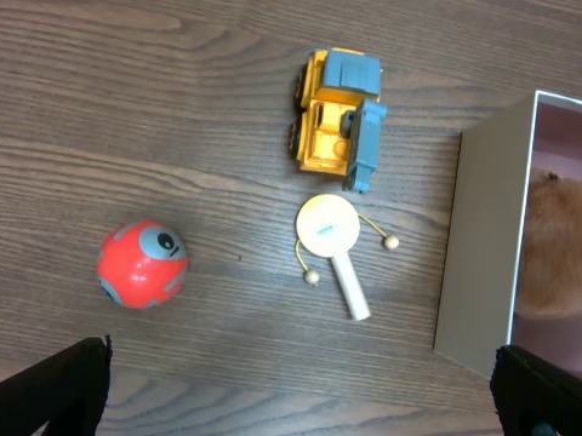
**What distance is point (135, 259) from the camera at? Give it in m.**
0.249 m

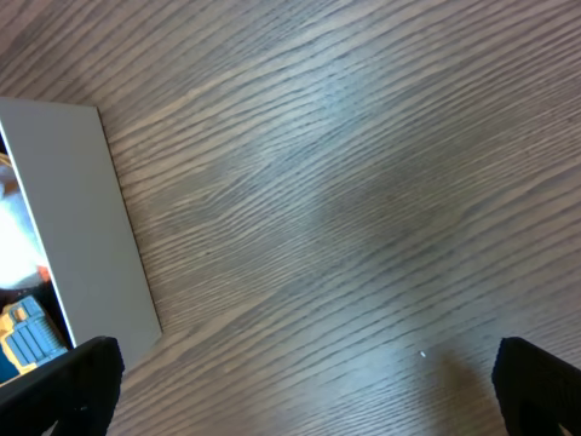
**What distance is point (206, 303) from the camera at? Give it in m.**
0.322 m

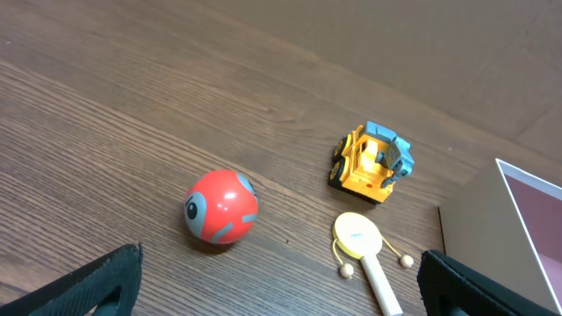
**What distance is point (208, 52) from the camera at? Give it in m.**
0.454 m

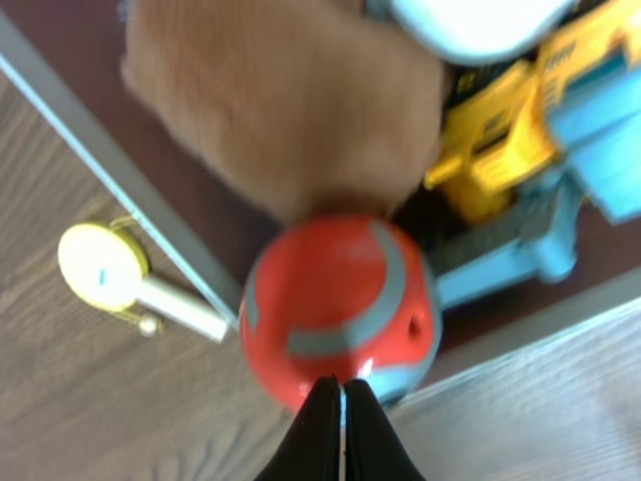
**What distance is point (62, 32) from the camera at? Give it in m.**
0.137 m

